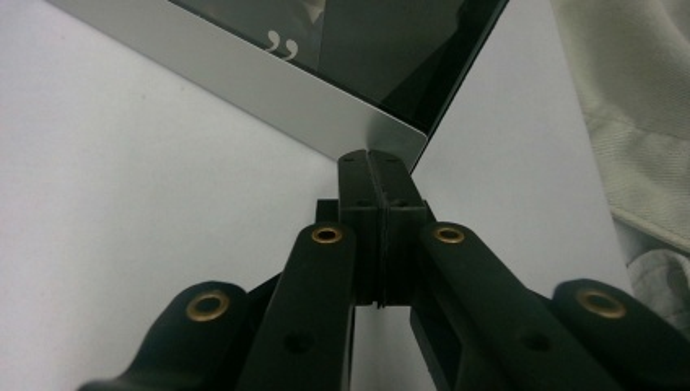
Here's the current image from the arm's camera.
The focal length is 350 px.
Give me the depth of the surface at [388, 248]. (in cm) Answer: That's 7.9 cm.
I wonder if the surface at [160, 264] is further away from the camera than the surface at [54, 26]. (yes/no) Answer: No.
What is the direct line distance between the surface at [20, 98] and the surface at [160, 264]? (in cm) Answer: approx 7.9 cm
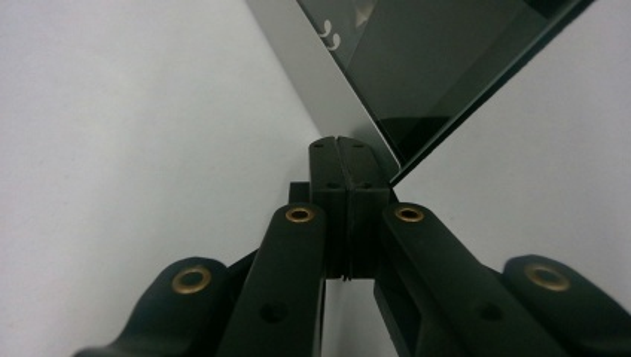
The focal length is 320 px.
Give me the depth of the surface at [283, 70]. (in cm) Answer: That's 12.3 cm.
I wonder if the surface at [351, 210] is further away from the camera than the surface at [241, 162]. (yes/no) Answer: No.
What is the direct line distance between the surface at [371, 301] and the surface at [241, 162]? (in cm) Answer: approx 6.3 cm
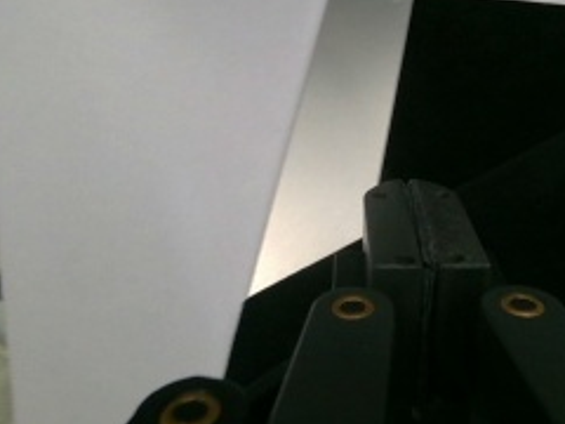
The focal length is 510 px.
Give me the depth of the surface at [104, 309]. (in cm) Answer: That's 15.3 cm.
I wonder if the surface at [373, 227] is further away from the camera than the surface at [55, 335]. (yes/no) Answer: No.
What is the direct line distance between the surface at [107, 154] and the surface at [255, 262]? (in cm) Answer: approx 6.2 cm
